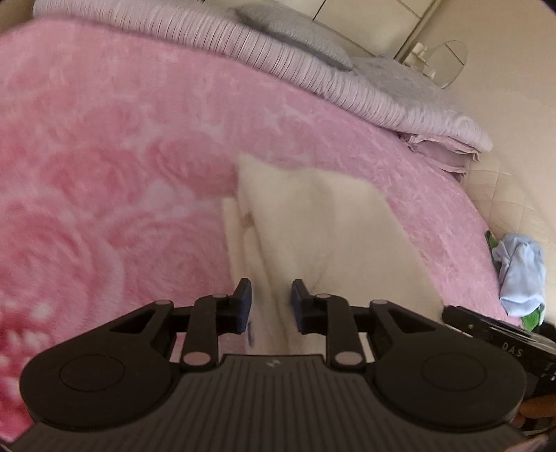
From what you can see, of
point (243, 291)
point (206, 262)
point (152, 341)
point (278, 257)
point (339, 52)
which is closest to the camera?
point (152, 341)

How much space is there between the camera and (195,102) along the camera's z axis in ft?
1.31

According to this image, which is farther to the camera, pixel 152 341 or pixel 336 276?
pixel 336 276

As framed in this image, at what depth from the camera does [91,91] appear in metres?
0.30

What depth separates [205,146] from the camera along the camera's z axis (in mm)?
328

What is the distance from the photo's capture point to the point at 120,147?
0.826 feet

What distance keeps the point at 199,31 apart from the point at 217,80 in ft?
0.80

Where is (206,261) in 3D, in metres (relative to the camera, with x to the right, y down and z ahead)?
(-0.056, 0.034, 0.212)

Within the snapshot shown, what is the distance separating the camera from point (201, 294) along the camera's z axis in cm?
19.1

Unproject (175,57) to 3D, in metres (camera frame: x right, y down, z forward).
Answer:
(-0.240, -0.402, 0.508)

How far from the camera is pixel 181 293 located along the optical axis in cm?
18.3

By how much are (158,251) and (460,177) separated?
1.33m

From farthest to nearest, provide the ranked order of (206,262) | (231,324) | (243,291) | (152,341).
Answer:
(206,262)
(243,291)
(231,324)
(152,341)

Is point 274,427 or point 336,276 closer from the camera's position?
point 274,427

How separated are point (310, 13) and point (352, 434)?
232.5 cm

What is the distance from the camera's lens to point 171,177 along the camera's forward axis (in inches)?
10.19

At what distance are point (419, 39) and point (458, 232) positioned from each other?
81.16 inches

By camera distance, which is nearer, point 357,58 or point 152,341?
point 152,341

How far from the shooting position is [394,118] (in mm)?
786

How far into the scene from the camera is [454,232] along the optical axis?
580 mm

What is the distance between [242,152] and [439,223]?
52.1cm

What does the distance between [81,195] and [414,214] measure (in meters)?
0.58

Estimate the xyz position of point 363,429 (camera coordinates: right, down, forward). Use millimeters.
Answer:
(18, 41, 36)
